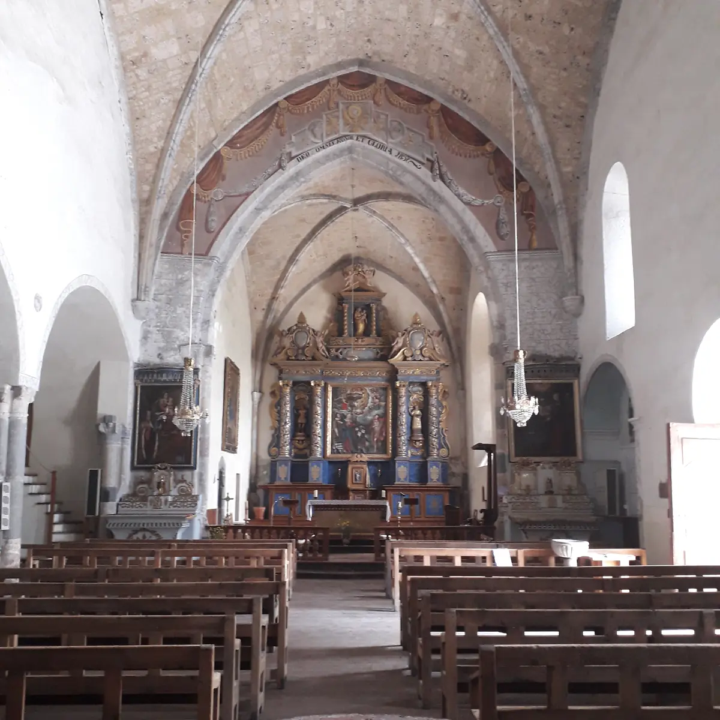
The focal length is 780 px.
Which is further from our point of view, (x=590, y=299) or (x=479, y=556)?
(x=590, y=299)

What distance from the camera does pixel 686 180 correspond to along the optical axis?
986cm

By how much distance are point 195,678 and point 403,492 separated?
18.9 m

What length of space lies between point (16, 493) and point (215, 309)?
651 cm

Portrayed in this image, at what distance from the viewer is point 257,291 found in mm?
22594

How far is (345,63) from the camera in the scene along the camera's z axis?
15664 mm

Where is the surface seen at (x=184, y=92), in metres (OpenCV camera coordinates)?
(-3.27, -4.98, 14.51)

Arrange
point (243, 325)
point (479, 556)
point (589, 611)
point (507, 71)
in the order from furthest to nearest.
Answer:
point (243, 325)
point (507, 71)
point (479, 556)
point (589, 611)

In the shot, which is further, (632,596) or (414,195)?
(414,195)

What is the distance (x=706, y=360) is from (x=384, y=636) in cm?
522

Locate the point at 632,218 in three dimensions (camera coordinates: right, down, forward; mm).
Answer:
(4150, -2159, 11859)

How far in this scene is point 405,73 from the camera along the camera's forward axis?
15719mm

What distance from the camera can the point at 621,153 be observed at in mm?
12633

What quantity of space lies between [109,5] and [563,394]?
34.5 feet

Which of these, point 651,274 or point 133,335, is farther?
point 133,335

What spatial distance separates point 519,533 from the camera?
1465 centimetres

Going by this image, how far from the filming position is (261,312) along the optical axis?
911 inches

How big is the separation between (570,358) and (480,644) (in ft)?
37.5

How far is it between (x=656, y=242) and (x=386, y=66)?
7.39m

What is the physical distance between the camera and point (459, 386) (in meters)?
23.4

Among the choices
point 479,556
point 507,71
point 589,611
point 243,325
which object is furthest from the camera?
point 243,325

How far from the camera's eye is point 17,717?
10.1ft

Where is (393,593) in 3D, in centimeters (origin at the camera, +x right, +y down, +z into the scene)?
(43, 297, 991)
